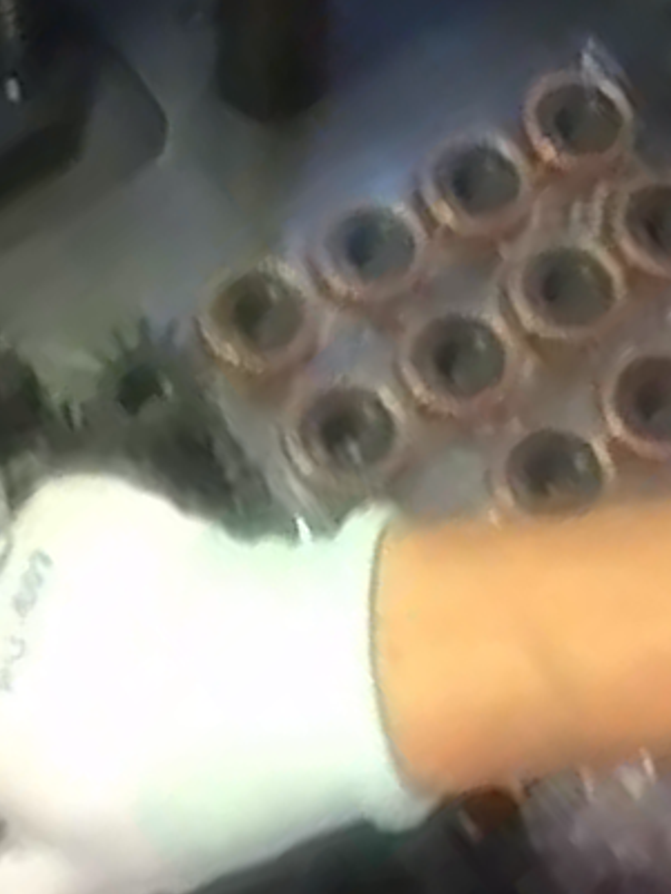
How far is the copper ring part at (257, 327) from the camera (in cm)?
53.0
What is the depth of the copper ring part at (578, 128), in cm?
57.0
